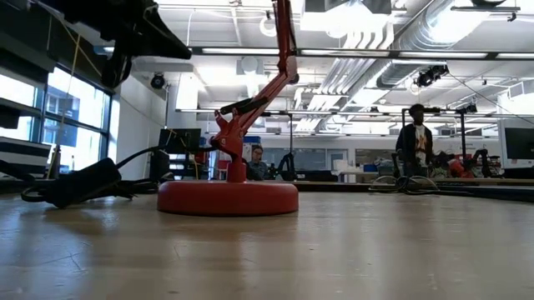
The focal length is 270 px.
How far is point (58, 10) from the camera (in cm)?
33.2
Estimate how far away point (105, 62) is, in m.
0.362
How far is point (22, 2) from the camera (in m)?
0.335
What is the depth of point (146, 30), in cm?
33.9
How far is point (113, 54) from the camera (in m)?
0.377
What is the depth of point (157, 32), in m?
0.344
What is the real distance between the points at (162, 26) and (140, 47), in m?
0.044
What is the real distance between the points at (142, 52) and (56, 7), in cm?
10.5
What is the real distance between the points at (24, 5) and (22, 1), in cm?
0.7
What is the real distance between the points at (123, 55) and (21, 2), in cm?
12.1
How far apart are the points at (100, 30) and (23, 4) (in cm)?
9.7
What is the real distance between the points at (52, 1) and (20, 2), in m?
0.050
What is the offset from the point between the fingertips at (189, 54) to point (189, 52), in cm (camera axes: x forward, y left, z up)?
-0.5, -0.1, 0.2
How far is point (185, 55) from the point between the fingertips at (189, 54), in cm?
0.8
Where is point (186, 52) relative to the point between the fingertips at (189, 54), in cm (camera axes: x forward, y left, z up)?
-0.9, 0.2, 0.0
